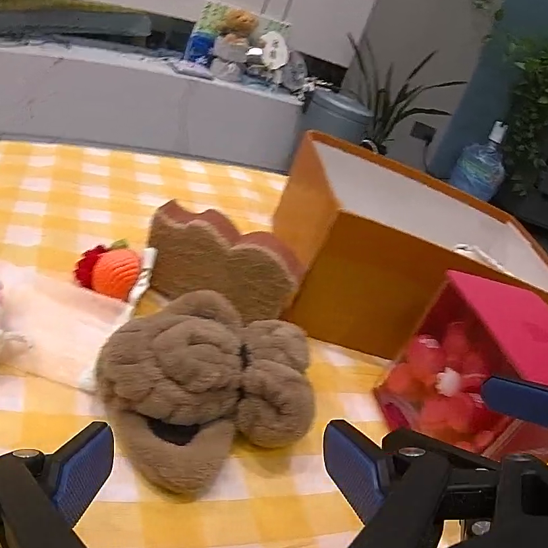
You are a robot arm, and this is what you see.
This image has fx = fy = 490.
Which side of the brown toast-shaped plush @ <203, 252>, right or left, should a spoon go if it must sit between the brown toast-shaped plush @ <203, 252> and the orange knitted toy @ <115, 273> in the picture? -> Left
Viewed from the camera, which direction does the orange knitted toy @ <115, 273> move if it trades places with the brown toast-shaped plush @ <203, 252>: right or left? -> Right
